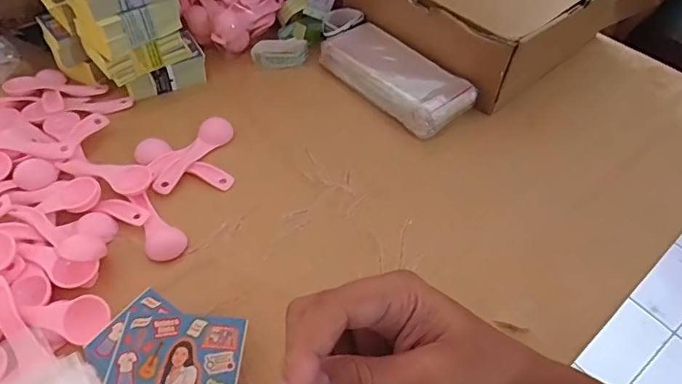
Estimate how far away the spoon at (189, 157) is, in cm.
48.8
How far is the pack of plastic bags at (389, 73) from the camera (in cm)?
56.8
